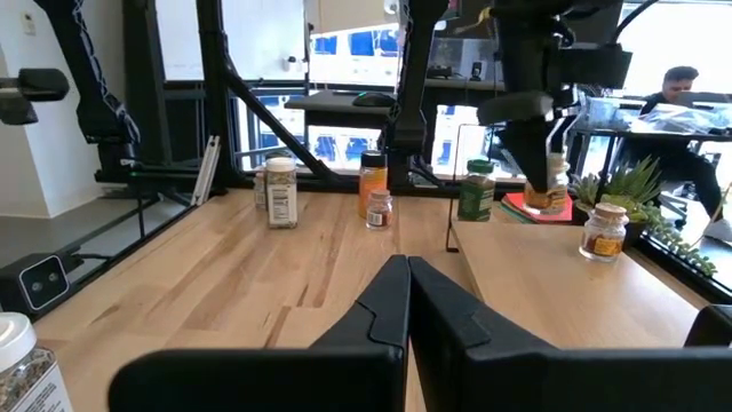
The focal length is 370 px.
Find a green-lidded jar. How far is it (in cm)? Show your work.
Pixel: (478, 183)
Endpoints: (461, 188), (493, 192)
Apparent size = √((493 - 461)² + (192 - 188)²) = 32 px
Physical size ≈ 5.1 cm
Distance from the camera = focal length · physical size / apparent size = 370 · 5.1 / 32 = 59.0 cm
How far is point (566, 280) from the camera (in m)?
0.38
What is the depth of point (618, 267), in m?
0.41
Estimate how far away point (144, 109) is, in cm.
244.9
